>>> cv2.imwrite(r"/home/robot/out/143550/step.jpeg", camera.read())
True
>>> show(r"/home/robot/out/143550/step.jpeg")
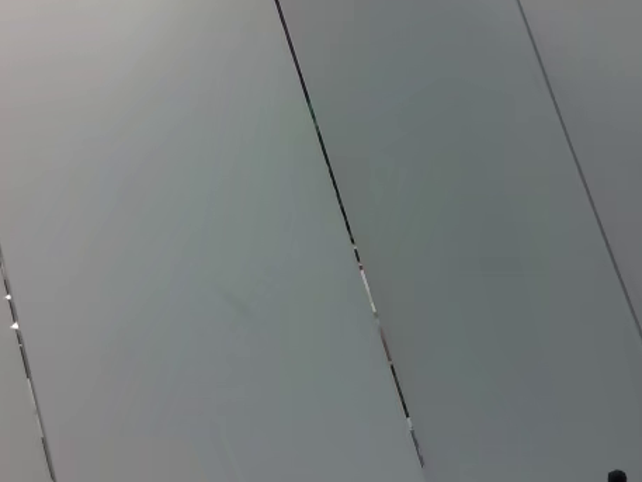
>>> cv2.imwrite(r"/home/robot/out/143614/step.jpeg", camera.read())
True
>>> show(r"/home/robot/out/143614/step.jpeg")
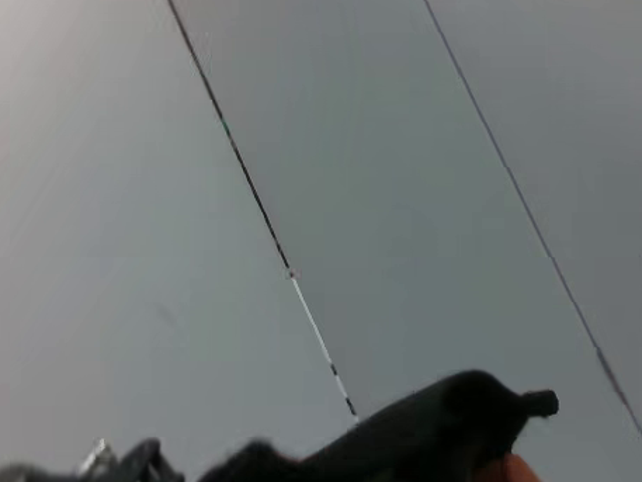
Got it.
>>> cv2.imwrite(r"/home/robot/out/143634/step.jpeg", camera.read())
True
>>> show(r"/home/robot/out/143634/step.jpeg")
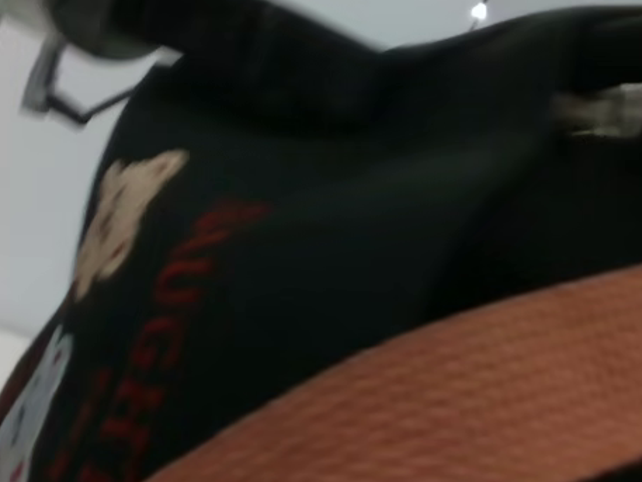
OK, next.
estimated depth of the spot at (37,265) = 29 inches
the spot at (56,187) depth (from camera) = 28 inches
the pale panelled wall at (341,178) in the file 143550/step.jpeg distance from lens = 40 inches
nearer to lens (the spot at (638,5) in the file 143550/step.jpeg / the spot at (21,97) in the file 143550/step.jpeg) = The spot at (638,5) in the file 143550/step.jpeg
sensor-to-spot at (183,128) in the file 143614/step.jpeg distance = 40 inches
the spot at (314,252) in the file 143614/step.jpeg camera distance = 37 inches
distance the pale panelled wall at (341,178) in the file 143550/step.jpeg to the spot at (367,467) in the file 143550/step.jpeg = 13 inches
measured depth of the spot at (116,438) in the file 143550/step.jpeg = 35 inches
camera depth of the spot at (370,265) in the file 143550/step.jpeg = 39 inches
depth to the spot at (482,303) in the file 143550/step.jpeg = 33 inches
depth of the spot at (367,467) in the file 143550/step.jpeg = 38 inches
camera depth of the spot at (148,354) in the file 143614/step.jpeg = 36 inches
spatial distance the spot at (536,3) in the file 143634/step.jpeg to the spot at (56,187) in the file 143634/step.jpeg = 18 inches
